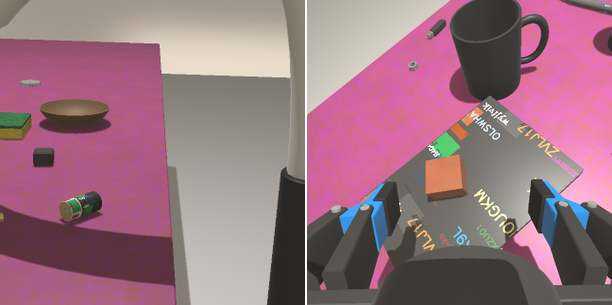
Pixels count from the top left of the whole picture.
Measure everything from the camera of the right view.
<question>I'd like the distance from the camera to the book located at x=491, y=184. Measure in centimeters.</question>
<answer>Roughly 24 centimeters.</answer>
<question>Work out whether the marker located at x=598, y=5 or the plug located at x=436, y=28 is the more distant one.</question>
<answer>The plug.</answer>
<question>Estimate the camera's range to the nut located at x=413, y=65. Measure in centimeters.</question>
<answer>Roughly 40 centimeters.</answer>
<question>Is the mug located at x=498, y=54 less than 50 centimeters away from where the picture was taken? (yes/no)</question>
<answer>Yes.</answer>
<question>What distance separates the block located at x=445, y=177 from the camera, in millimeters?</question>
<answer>Roughly 232 millimeters.</answer>
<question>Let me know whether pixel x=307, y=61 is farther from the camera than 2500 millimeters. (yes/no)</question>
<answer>No.</answer>
